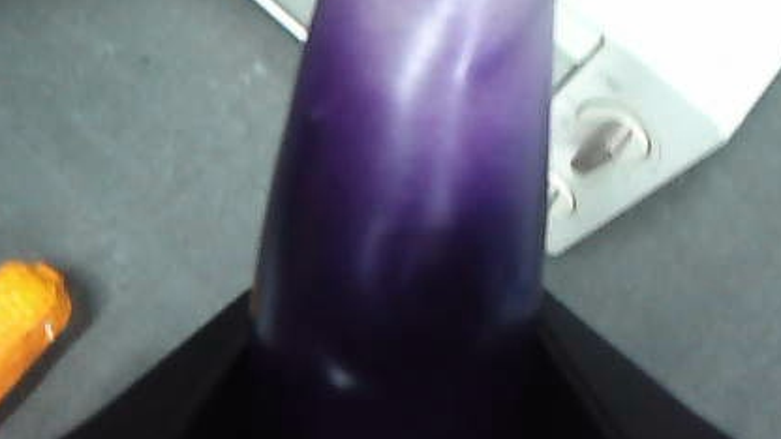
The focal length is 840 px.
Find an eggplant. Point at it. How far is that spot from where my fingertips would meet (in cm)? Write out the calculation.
Where the fingertips would meet: pixel (393, 315), depth ~ 12.3 cm
Eggplant: pixel (398, 274), depth ~ 8.1 cm
Forward = object depth - fingertip depth = 8.1 - 12.3 = -4.2 cm
Right of the fingertips ~ 0.0 cm
Down from the fingertips ~ -1.4 cm
Distance = sqrt(forward**2 + right**2 + down**2) = sqrt((-4.2)**2 + 0.0**2 + (-1.4)**2) = 4.4 cm
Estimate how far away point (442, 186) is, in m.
0.082
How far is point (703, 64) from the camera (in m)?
0.351
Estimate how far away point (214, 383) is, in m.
0.092
